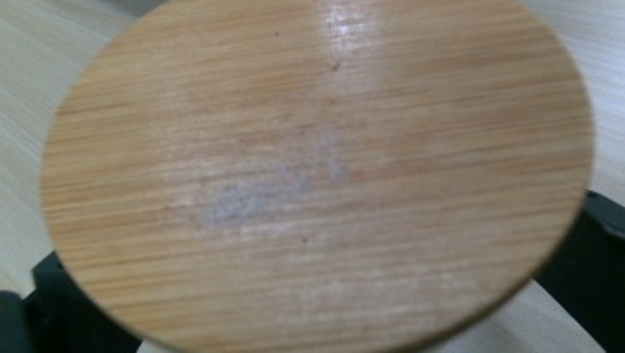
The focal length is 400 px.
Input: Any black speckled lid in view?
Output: No
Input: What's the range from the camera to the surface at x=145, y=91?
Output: 7.1 cm
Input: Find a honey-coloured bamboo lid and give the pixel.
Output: x=315, y=152
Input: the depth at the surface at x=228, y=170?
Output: 6.0 cm
